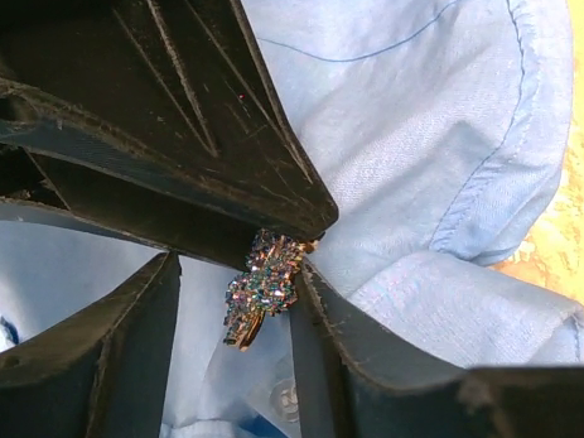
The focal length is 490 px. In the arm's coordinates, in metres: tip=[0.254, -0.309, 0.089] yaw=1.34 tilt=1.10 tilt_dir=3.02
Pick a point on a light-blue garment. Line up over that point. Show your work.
Light-blue garment: at (408, 13)
Spot straight below the gripper: (233, 265)
Gap right in the image ≈ 0.066 m
Gap up in the image ≈ 0.122 m
Image right, in the arm's axes = (cos(yaw), sin(yaw)) = (cos(1.34), sin(1.34)) = (0.229, 0.973)
Image up, in the arm's axes = (-sin(yaw), cos(yaw)) = (-0.973, 0.229)
Move = gap right × image right + gap up × image up = 0.066 × (0.229, 0.973) + 0.122 × (-0.973, 0.229) = (-0.104, 0.092) m
Target = tip + move = (0.254, -0.309) + (-0.104, 0.092) = (0.150, -0.217) m
Distance to move = √((-0.104)² + 0.092²) = 0.139 m
Lined up before the move (within 0.02 m)? 0.139 ≥ 0.02, so no
